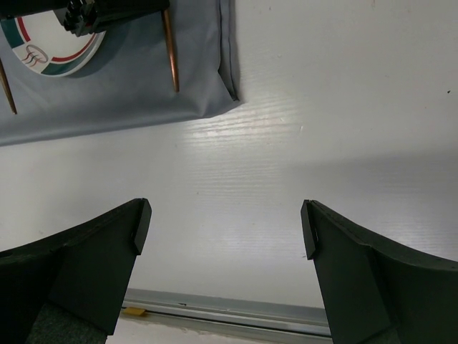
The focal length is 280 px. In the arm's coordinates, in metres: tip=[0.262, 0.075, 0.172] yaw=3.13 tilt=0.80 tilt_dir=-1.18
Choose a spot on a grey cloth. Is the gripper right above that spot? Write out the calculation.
Grey cloth: pixel (123, 89)
Spot straight below the gripper: (288, 167)
Gap right in the picture: about -0.206 m
Gap up in the picture: about 0.088 m
Picture right, in the arm's axes = (cos(yaw), sin(yaw)) = (cos(3.13), sin(3.13)) = (-1.000, 0.012)
Picture up, in the arm's axes = (-sin(yaw), cos(yaw)) = (-0.012, -1.000)
Move = gap right * picture right + gap up * picture up = -0.206 * (-1.000, 0.012) + 0.088 * (-0.012, -1.000) = (0.205, -0.090) m
Goal = tip + move = (0.262, 0.075) + (0.205, -0.090) = (0.467, -0.015) m
Distance to move = sqrt(0.205^2 + (-0.090)^2) = 0.224 m
Lined up (within 0.02 m)? 0.224 >= 0.02, so no
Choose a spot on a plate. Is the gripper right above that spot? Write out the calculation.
Plate: pixel (50, 50)
Spot straight below the gripper: (288, 167)
Gap right in the picture: about -0.319 m
Gap up in the picture: about 0.144 m
Picture right, in the arm's axes = (cos(yaw), sin(yaw)) = (cos(3.13), sin(3.13)) = (-1.000, 0.012)
Picture up, in the arm's axes = (-sin(yaw), cos(yaw)) = (-0.012, -1.000)
Move = gap right * picture right + gap up * picture up = -0.319 * (-1.000, 0.012) + 0.144 * (-0.012, -1.000) = (0.317, -0.148) m
Goal = tip + move = (0.262, 0.075) + (0.317, -0.148) = (0.579, -0.073) m
Distance to move = sqrt(0.317^2 + (-0.148)^2) = 0.350 m
Lined up (within 0.02 m)? 0.350 >= 0.02, so no
